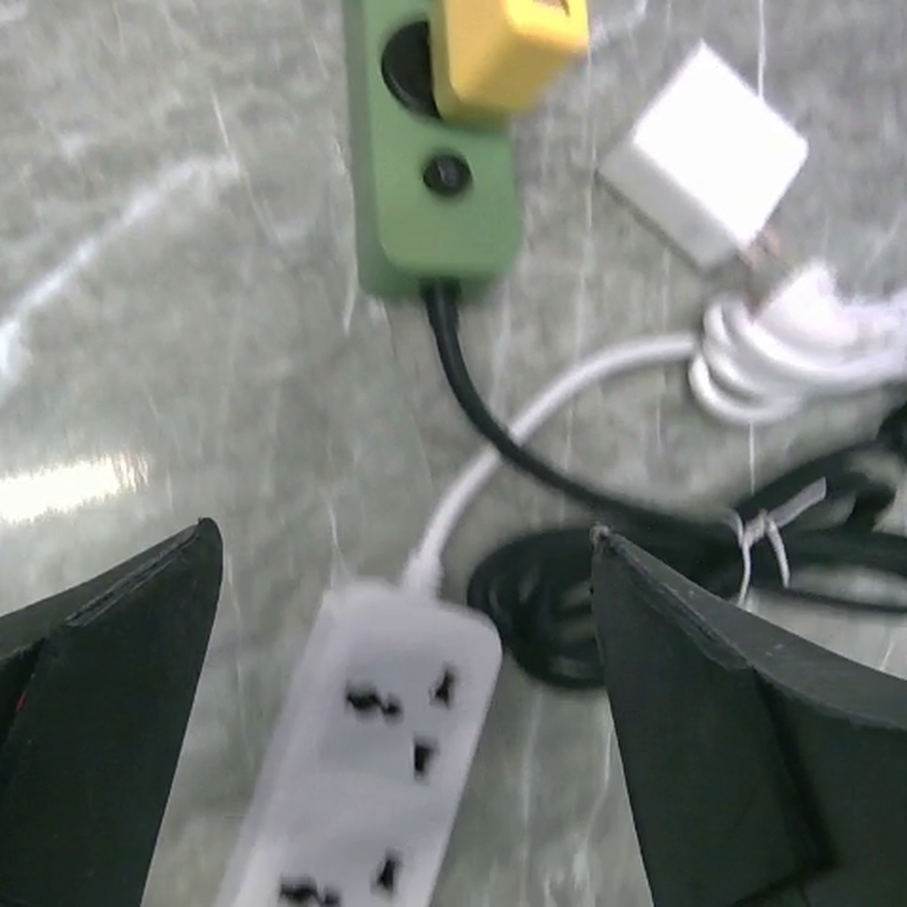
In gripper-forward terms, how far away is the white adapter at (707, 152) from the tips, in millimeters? around 163mm
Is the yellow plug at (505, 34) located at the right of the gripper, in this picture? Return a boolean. true
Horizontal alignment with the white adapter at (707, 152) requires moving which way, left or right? right
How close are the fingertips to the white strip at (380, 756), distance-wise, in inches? around 3.1in
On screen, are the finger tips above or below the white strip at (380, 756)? above
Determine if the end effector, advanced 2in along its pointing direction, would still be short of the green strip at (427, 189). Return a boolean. true
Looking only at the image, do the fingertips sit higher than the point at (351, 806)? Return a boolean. true
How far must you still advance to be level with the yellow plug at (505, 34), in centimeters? around 12.3cm
